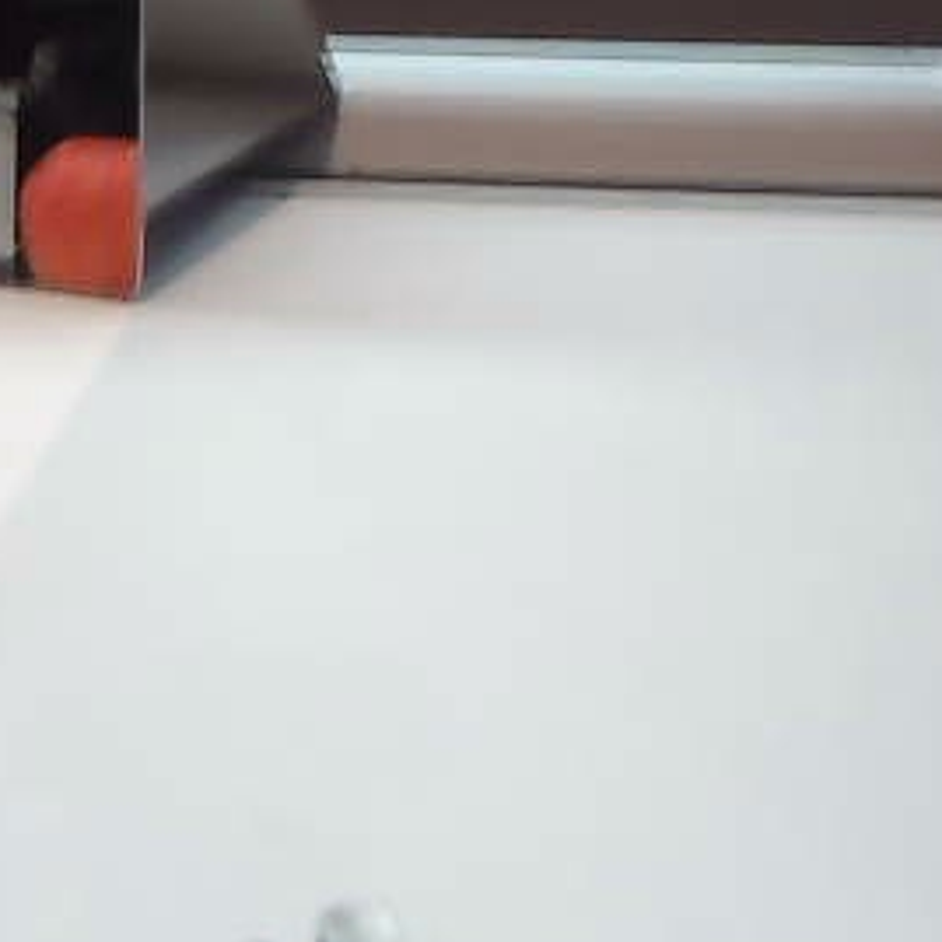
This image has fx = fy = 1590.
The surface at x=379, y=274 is 0 mm above the tabletop.
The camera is 236 mm above the tabletop.
